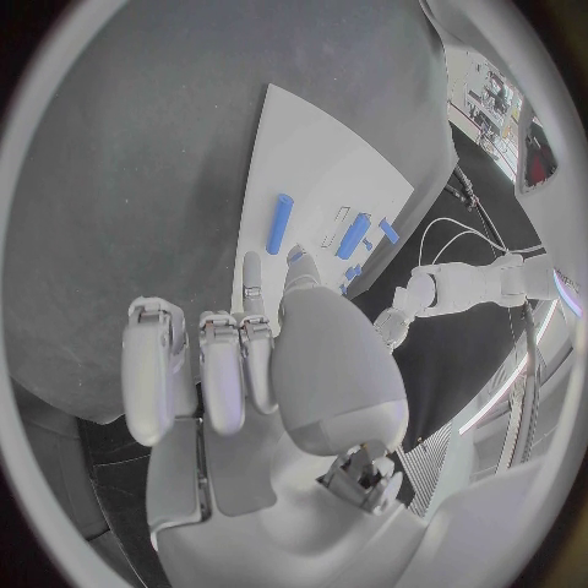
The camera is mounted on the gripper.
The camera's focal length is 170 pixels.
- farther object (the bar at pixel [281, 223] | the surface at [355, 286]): surface at [355, 286]
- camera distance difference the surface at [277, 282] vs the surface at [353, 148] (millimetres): 95
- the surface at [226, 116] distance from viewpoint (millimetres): 80
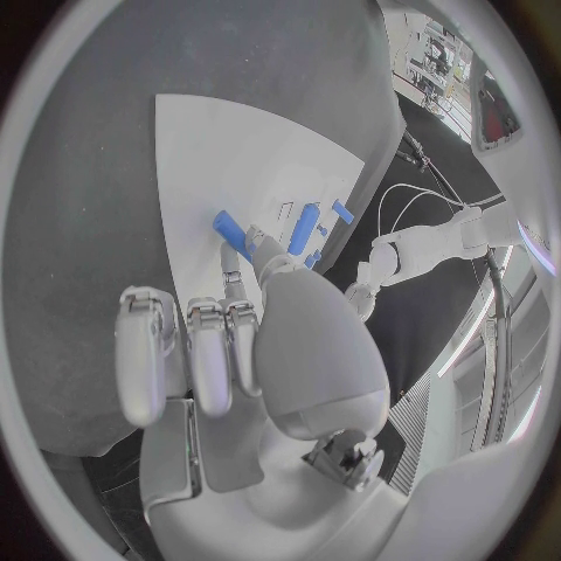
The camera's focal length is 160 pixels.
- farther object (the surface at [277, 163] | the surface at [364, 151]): surface at [364, 151]
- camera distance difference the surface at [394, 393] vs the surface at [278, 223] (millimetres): 664
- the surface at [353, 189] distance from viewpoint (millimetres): 353
